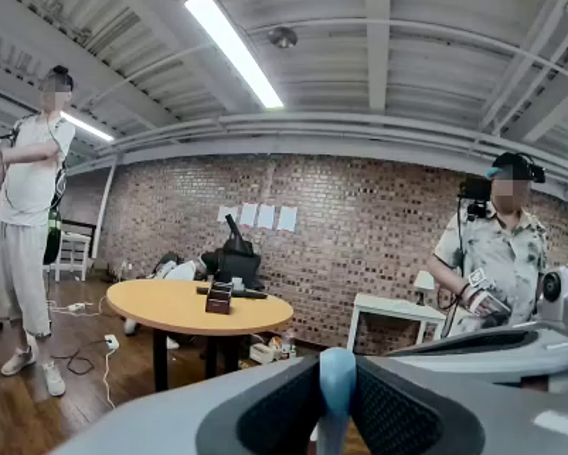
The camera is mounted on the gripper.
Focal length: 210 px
Say the depth of pixel (377, 328). Use meters.
Answer: Maybe 2.04 m.
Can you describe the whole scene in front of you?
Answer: I see a room with a brick wall, a dark wood floor and a white ceiling with exposed beams and pipes. A round-ended wooden-topped table with a few dark items on it stands near the middle, with a person in light clothes on the left and a person wearing a cap and head-mounted gear on the right. My gripper is at the bottom of the view, and there are cables on the floor and sheets of paper on the wall.
How much distance separates the camera from pixel (384, 253), in meters?
Answer: I'd say 2.17 m.
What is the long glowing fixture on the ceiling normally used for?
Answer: It is used to light up the room.
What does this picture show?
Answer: It shows two people standing in a brick-walled room with a wooden-topped table between them, seen from behind my gripper.
quick q: the point at pixel (334, 399) under 0.06 m from the cam? Yes or no?
Answer: no
